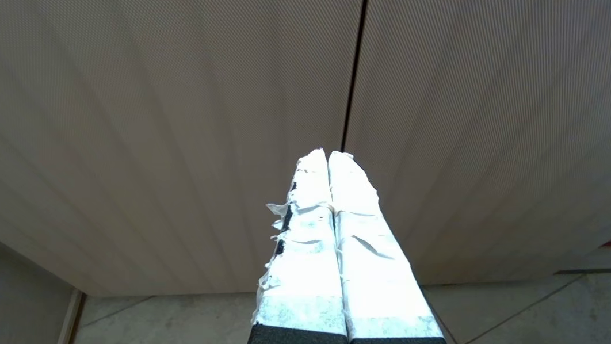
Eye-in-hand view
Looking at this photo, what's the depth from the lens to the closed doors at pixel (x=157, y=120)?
approx. 291mm
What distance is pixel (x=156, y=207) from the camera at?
approx. 401mm
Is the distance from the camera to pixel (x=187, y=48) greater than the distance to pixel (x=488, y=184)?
no
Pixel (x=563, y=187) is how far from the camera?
approx. 409mm
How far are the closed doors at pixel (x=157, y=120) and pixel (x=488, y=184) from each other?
approx. 330mm
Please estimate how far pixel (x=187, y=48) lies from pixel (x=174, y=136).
approx. 91mm
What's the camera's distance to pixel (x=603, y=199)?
approx. 442mm
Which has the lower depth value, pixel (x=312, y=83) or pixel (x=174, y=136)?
pixel (x=312, y=83)
